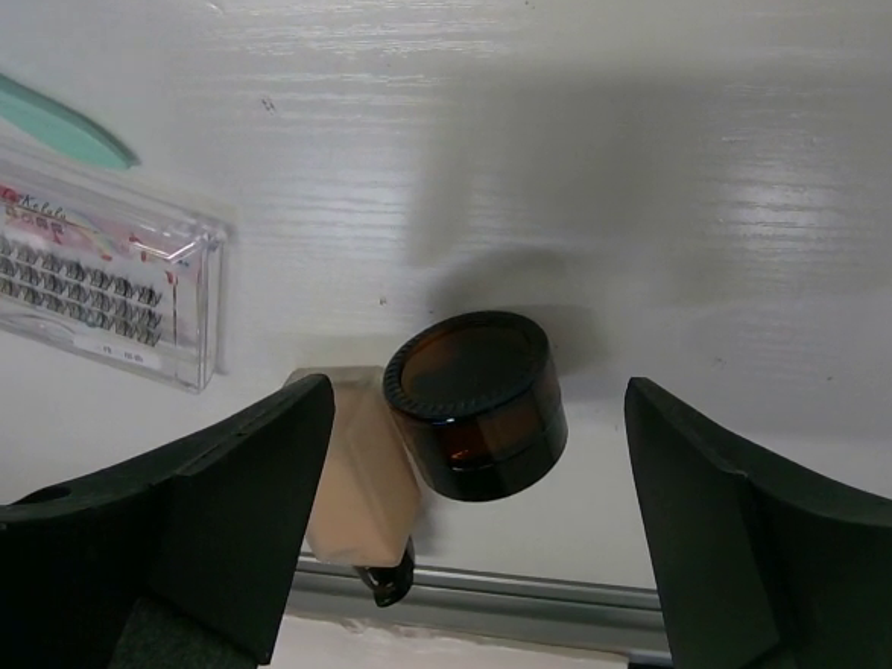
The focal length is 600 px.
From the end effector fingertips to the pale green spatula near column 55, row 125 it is 5.4 inches.
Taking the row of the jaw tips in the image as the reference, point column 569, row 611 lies below it.
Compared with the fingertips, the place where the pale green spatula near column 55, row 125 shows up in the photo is higher.
